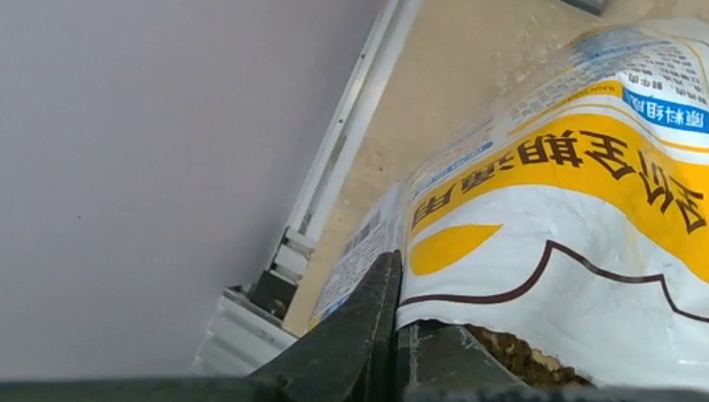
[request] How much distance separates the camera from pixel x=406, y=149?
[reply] It's about 22 inches away.
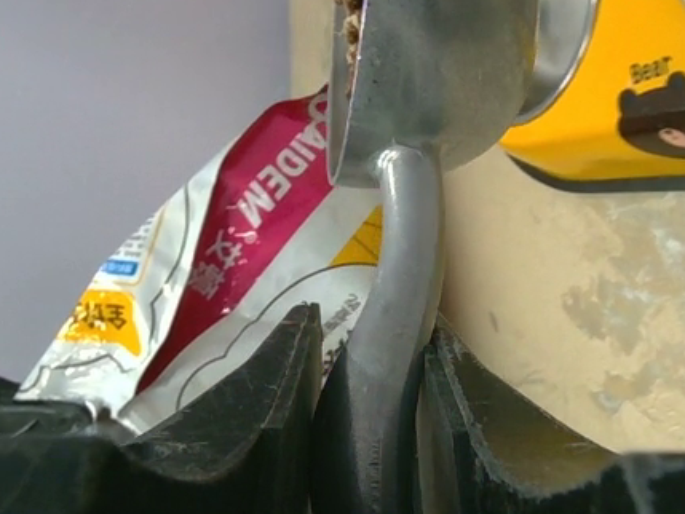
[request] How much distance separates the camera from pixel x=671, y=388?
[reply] It's about 13 inches away.
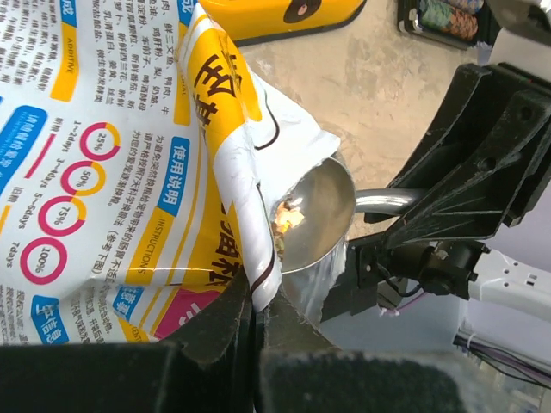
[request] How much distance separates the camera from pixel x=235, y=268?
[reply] It's about 6 inches away.
